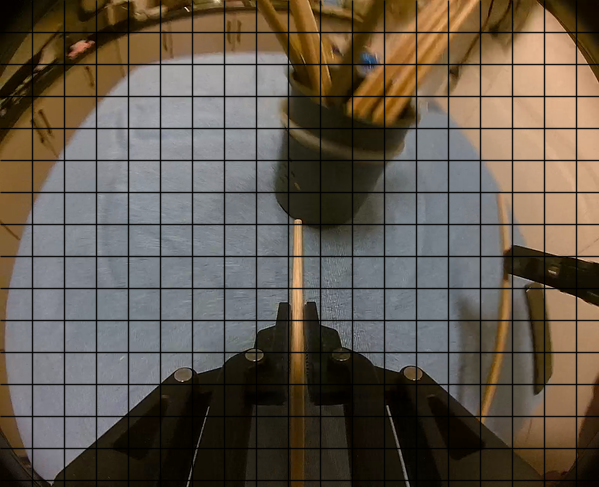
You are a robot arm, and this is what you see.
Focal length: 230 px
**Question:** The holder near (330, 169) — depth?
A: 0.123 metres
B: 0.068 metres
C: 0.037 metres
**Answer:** A

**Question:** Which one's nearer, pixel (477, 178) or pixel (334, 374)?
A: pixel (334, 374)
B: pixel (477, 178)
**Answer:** A

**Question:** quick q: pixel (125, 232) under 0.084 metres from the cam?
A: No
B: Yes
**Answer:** A

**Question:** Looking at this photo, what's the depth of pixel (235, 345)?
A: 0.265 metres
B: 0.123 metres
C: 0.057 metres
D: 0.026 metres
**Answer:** B

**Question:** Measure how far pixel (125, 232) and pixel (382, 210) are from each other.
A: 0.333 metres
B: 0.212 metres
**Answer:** B

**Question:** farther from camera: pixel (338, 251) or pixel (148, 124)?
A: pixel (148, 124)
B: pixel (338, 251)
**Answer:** A

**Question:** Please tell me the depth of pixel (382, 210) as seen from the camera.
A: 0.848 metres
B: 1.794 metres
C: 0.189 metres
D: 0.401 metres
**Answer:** C

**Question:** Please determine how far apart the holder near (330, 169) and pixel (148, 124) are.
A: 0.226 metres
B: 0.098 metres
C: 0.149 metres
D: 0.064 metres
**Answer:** A

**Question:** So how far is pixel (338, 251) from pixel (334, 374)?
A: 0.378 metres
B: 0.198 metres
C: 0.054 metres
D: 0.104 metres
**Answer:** D

